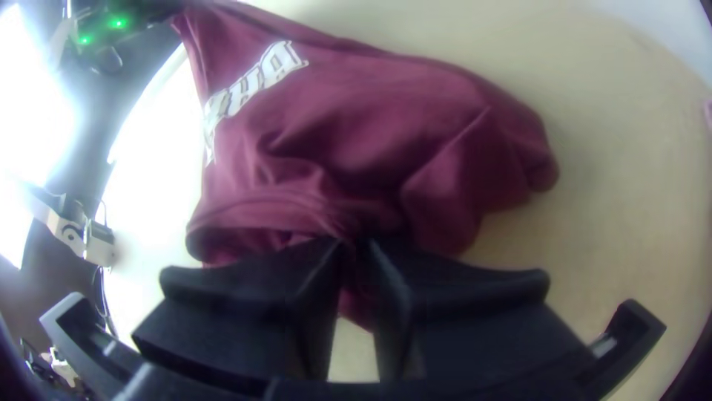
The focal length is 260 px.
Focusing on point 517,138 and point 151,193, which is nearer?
point 517,138

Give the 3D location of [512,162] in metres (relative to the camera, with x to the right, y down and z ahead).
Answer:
(0.082, -0.004, 0.116)

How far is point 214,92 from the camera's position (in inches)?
8.59

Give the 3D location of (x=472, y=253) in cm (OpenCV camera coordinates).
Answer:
(6.4, 4.6, 12.5)

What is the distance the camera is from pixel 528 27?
0.606 ft

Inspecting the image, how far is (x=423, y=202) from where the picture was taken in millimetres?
114

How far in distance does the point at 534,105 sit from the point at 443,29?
0.12m

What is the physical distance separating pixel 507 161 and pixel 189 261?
0.903 ft

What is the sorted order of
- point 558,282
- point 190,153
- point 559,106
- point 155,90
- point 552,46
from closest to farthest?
point 558,282
point 559,106
point 552,46
point 190,153
point 155,90

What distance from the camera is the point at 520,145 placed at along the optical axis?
12.0cm

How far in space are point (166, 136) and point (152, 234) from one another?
0.18 meters

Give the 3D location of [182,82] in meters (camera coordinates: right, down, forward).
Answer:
(-0.376, -0.191, 0.433)

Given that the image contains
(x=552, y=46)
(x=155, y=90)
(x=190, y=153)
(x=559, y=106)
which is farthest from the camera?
(x=155, y=90)

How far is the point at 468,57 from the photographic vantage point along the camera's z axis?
191 mm

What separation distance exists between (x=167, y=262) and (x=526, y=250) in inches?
12.96

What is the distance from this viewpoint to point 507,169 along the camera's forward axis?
0.12 meters

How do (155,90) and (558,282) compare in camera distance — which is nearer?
(558,282)

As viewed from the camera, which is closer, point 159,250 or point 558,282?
point 558,282

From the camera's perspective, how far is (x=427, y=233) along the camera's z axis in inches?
4.57

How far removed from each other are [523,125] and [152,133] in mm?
576

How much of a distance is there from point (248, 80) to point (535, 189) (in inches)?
9.37

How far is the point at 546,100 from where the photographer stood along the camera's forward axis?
0.15m

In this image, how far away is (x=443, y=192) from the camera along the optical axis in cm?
11.2
